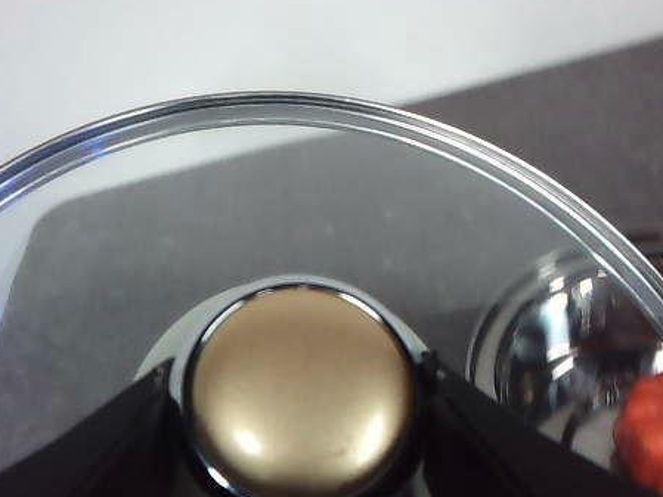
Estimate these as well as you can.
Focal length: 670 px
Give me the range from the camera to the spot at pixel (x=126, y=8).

roughly 69.4 cm

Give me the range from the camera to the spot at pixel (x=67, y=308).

roughly 71.6 cm

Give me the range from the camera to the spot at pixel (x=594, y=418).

roughly 39.2 cm

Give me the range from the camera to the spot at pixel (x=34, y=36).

roughly 69.4 cm

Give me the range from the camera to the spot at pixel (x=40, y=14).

roughly 68.3 cm

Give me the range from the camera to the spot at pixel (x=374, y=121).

roughly 20.0 cm

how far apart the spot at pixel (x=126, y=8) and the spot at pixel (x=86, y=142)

roughly 57.7 cm

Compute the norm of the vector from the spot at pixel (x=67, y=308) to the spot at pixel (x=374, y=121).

roughly 60.5 cm

